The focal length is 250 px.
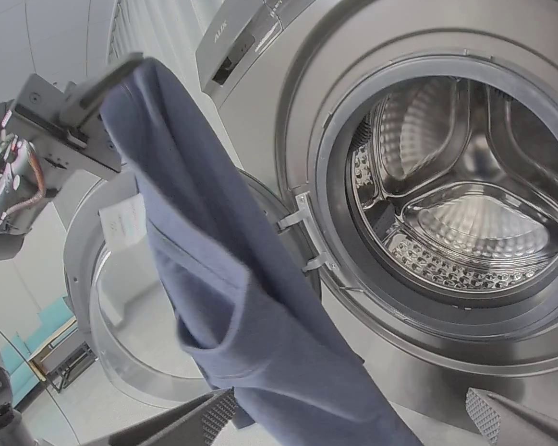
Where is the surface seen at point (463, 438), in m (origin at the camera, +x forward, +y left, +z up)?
(0.284, -0.340, -0.421)

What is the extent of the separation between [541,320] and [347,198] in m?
0.299

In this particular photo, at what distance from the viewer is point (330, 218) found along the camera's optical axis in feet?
1.114

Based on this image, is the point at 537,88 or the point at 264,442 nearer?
the point at 537,88

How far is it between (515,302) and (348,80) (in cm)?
33.0

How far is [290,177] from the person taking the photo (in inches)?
14.73

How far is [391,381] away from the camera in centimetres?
40.9

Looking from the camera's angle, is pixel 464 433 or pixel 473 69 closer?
pixel 473 69

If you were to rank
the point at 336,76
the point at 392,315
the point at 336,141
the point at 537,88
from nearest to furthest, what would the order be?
the point at 537,88 → the point at 336,76 → the point at 336,141 → the point at 392,315

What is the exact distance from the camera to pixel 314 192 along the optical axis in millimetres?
345

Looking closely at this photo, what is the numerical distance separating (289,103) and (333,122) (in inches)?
3.02

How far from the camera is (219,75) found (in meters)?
0.371

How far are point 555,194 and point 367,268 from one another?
1.258 ft

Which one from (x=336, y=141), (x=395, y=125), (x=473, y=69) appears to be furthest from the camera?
(x=395, y=125)

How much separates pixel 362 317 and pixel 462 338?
0.173 metres

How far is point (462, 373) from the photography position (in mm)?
252

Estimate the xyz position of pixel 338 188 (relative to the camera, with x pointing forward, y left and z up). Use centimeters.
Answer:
(34.0, -8.0, 4.9)

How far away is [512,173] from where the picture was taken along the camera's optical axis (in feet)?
1.073

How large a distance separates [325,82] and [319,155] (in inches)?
3.31

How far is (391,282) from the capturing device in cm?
34.5

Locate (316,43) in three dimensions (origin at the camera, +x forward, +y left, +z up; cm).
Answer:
(23.8, -2.9, 19.0)

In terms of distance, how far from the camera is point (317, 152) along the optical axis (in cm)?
30.1

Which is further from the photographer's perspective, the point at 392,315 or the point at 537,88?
the point at 392,315
